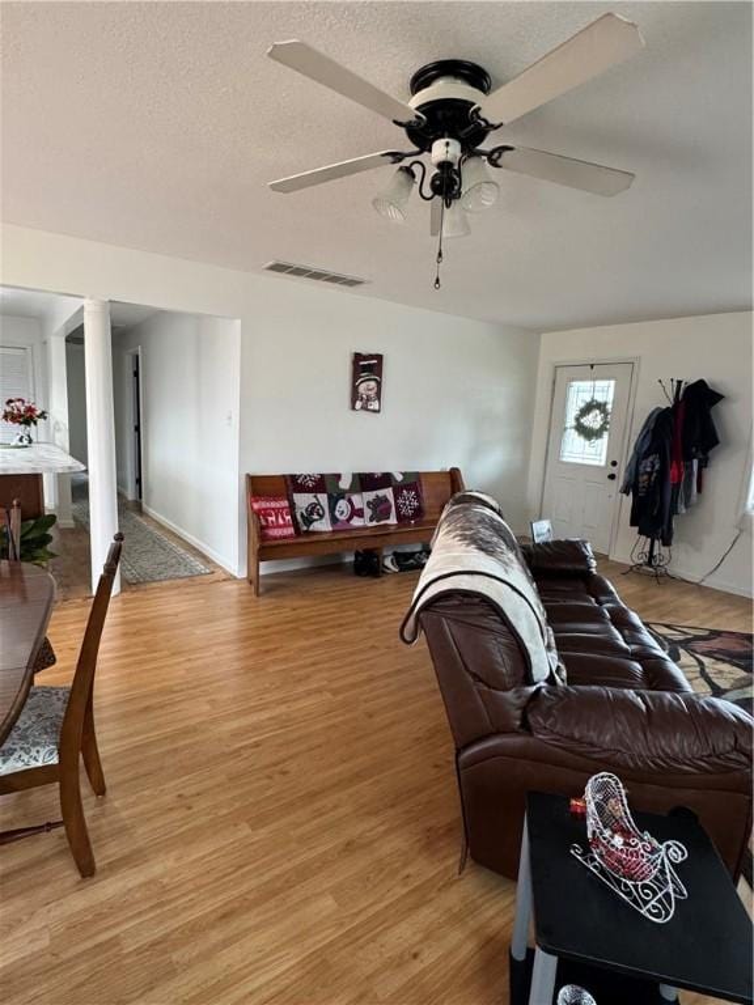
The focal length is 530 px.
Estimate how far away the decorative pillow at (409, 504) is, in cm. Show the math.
Endpoints: (405, 481), (410, 523)
True size ~ 40.3 cm
Size in pixels = sqrt((410 - 405)**2 + (523 - 481)**2) = 42 px
Depth = focal length * true size / size in pixels = 530 * 40.3 / 42 = 508.5 cm
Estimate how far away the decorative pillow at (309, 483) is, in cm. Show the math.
Endpoints: (289, 483), (326, 484)
True size ~ 31.2 cm
Size in pixels = sqrt((326 - 289)**2 + (484 - 483)**2) = 37 px
Depth = focal length * true size / size in pixels = 530 * 31.2 / 37 = 446.9 cm
